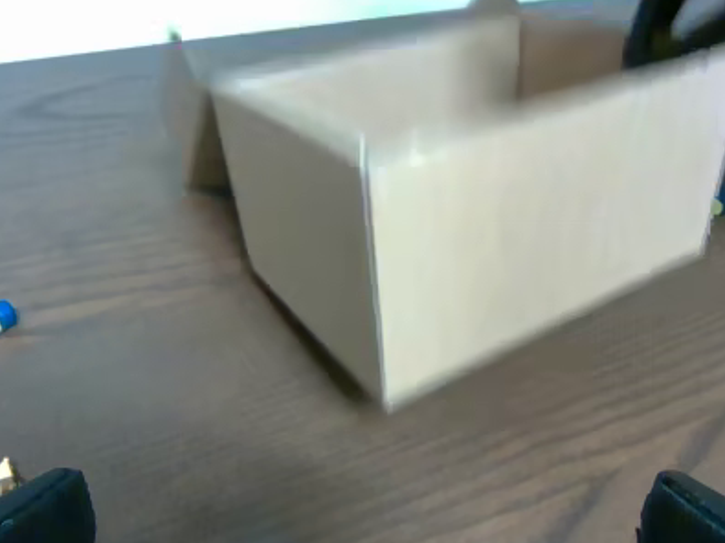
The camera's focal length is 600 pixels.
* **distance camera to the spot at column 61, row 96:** 483 mm
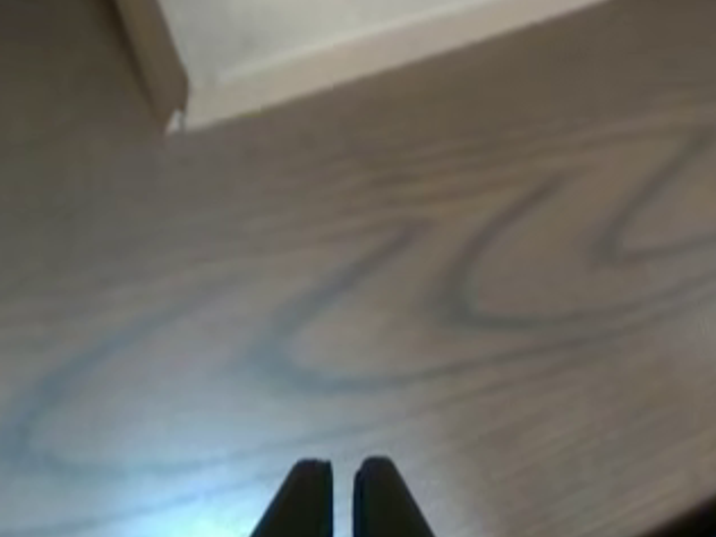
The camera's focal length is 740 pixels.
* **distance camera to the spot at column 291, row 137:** 343 mm
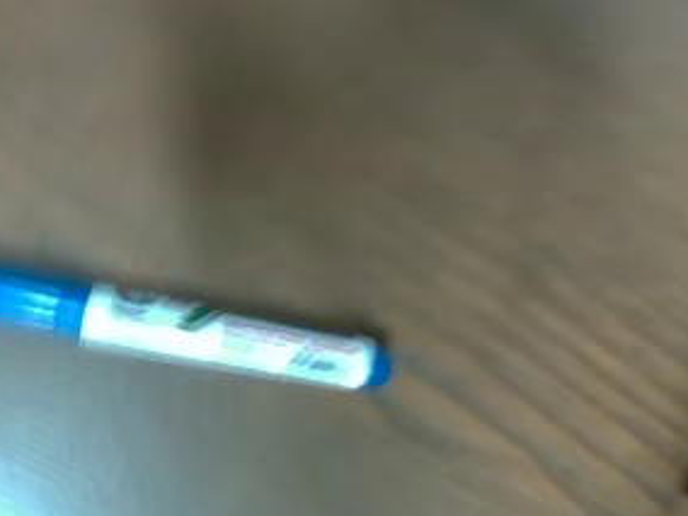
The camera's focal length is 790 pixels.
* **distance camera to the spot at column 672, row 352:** 301 mm
